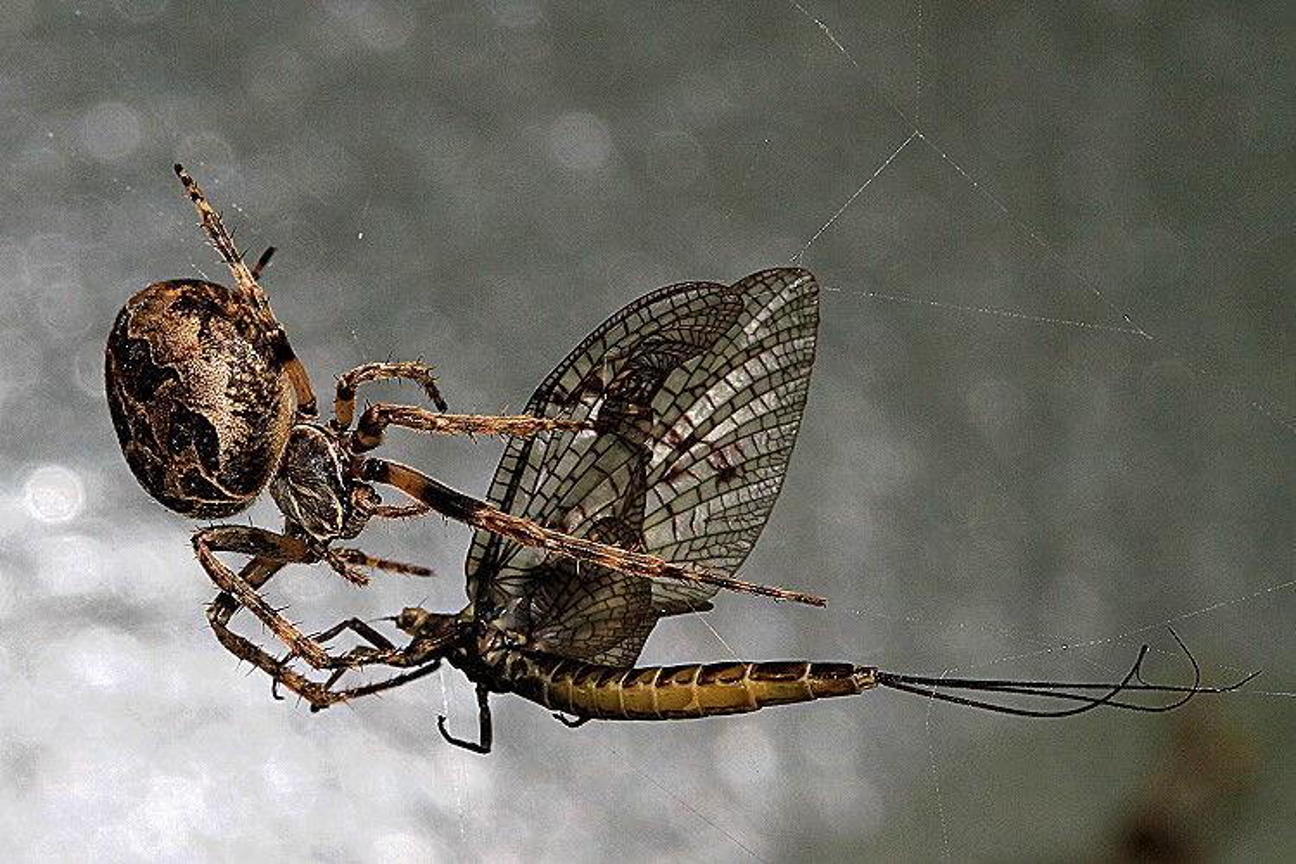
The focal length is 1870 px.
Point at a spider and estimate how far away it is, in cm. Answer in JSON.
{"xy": [277, 439], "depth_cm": 7.5}
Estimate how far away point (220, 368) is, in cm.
7.2
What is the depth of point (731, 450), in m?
0.075
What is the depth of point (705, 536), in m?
0.075
